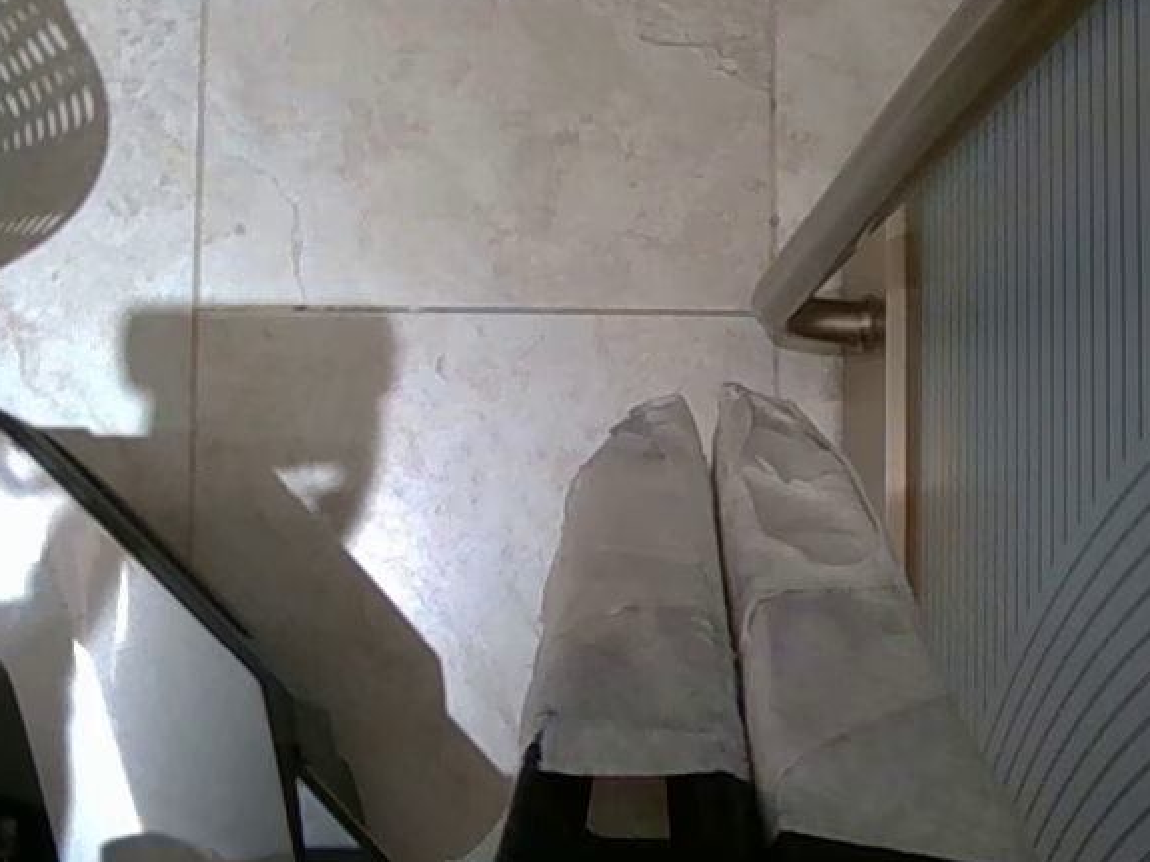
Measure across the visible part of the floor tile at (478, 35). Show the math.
Actual span: about 32.1 cm
Endpoints: (208, 35), (765, 35)
Span in pixels = 765 - 208 = 557 px
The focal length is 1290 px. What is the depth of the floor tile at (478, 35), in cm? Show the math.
Distance from the camera = focal length * actual span / span in pixels = 1290 * 32.1 / 557 = 74.3 cm
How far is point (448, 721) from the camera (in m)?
0.719
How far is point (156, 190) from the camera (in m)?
0.728
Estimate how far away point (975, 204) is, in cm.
54.0
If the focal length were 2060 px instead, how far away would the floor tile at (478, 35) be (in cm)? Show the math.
Distance from the camera = focal length * actual span / span in pixels = 2060 * 32.1 / 557 = 118.7 cm
